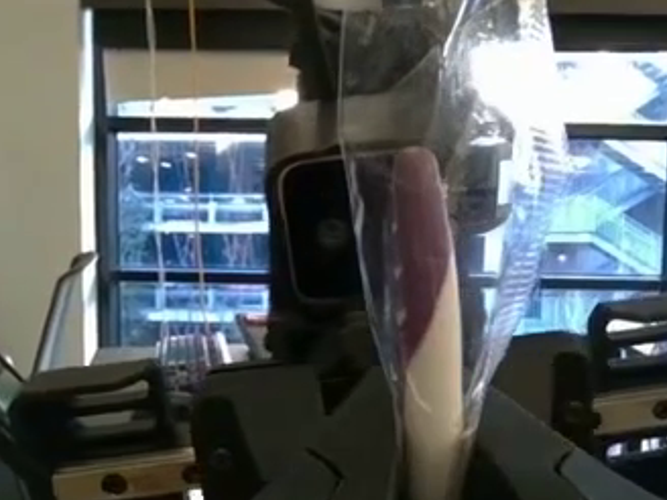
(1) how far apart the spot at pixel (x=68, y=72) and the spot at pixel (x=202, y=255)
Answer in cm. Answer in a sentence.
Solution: The 3D distance between the spot at pixel (x=68, y=72) and the spot at pixel (x=202, y=255) comes to 116.7 centimeters.
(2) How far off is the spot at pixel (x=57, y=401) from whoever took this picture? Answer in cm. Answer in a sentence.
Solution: From where the picture was taken, the spot at pixel (x=57, y=401) is about 16.4 centimeters away.
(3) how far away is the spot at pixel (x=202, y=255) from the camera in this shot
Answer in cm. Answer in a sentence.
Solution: The spot at pixel (x=202, y=255) sits 372.3 centimeters from the camera.
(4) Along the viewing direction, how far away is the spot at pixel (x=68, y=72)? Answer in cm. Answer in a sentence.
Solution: Relative to the camera, the spot at pixel (x=68, y=72) sits at a depth of 349.5 centimeters.
